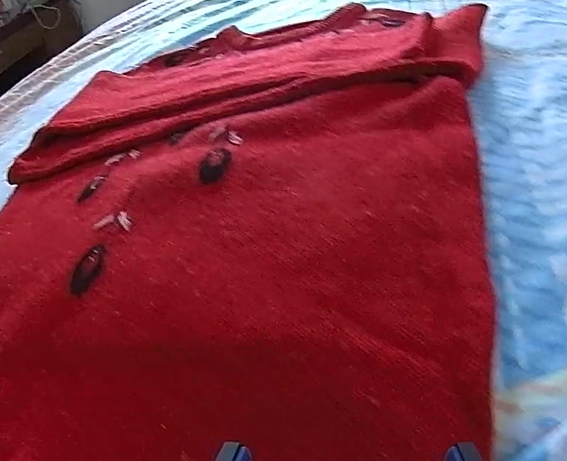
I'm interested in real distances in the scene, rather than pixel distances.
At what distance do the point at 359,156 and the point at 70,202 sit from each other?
19.3cm

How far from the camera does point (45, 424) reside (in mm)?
175

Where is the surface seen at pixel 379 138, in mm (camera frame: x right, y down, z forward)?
(49, -50, 235)

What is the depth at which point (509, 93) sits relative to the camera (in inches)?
10.46

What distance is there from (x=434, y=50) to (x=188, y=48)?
323 millimetres

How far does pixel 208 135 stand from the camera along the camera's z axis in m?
0.28

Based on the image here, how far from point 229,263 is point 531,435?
0.14 meters

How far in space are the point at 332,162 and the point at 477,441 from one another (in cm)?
15.1

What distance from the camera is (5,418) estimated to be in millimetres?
184

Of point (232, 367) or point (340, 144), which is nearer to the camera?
point (232, 367)

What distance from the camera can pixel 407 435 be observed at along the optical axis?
129mm

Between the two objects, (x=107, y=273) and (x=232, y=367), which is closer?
(x=232, y=367)

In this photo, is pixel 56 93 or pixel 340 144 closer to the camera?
pixel 340 144

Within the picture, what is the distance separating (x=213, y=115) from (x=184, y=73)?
0.15 m

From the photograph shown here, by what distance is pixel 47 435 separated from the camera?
0.17 meters

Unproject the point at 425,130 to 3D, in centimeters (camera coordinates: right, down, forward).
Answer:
(7.2, -5.5, 22.9)

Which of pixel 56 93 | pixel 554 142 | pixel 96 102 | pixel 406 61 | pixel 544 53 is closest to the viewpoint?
pixel 554 142

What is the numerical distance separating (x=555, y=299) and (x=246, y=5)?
692 millimetres

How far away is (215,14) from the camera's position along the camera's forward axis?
2.280 ft

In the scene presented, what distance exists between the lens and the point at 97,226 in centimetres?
25.0

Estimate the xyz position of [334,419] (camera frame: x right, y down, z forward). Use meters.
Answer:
(0.016, 0.061, 0.140)

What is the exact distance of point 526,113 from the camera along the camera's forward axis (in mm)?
238

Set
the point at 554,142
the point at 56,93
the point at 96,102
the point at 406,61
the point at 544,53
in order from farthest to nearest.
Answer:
the point at 56,93 > the point at 96,102 > the point at 544,53 > the point at 406,61 > the point at 554,142
